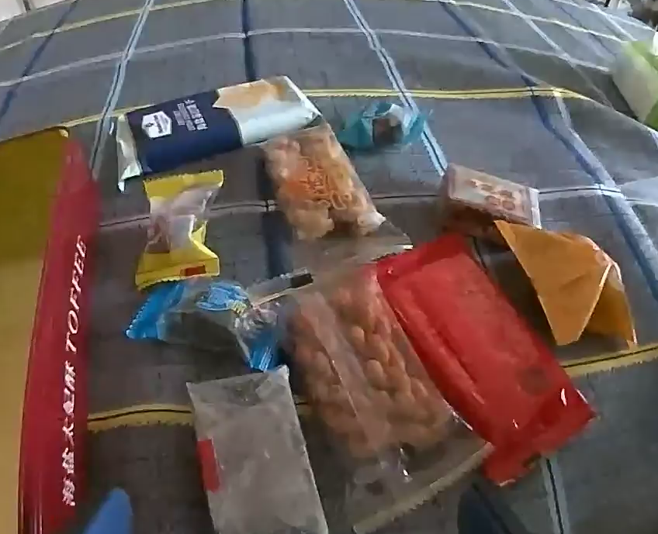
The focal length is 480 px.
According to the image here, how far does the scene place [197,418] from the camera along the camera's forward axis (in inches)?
6.22

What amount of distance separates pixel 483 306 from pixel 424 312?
0.092 ft

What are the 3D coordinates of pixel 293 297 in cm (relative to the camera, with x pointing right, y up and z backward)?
(-1.4, -1.2, -19.6)

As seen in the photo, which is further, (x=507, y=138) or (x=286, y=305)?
(x=507, y=138)

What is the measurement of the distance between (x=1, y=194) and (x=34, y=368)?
15.7cm

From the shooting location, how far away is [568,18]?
51.7cm

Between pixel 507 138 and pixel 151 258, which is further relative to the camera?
pixel 507 138

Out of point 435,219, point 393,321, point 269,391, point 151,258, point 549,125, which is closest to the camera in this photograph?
point 269,391

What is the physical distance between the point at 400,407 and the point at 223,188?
0.504 ft

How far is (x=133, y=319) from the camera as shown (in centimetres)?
20.1

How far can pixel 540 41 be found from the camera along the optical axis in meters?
0.435

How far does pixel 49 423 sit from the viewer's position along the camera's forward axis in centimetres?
13.5

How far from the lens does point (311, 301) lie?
0.632ft

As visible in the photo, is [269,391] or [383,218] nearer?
[269,391]

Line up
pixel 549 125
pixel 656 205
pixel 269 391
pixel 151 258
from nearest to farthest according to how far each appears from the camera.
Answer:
pixel 269 391
pixel 151 258
pixel 656 205
pixel 549 125

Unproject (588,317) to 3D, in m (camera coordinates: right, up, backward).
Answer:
(0.114, -0.017, -0.187)

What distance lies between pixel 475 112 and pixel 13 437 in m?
0.339

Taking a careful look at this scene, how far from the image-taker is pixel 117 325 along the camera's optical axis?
0.654 ft

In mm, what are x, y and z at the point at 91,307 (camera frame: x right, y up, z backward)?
(-111, -16, -205)

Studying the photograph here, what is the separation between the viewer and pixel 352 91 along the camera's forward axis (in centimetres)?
32.3

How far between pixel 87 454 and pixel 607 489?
220 millimetres

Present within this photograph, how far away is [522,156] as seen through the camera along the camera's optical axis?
29.2cm

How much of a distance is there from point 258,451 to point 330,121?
216 mm
